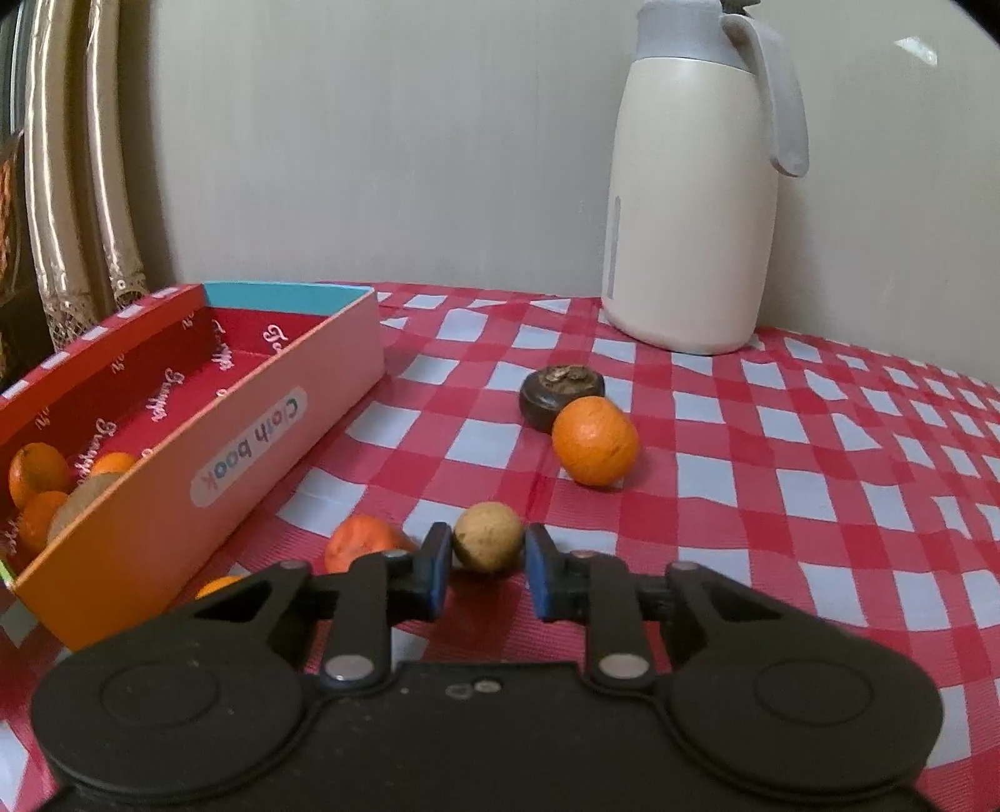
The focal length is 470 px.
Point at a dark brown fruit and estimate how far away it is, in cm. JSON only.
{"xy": [562, 388], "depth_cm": 22.7}
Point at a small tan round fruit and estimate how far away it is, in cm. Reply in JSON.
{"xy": [488, 534], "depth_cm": 13.5}
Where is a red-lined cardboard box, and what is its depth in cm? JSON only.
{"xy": [188, 449], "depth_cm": 14.6}
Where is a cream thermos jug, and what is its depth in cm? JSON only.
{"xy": [688, 188], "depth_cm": 25.0}
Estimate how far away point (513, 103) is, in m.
0.36
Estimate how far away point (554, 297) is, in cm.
39.6
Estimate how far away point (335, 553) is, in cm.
15.1
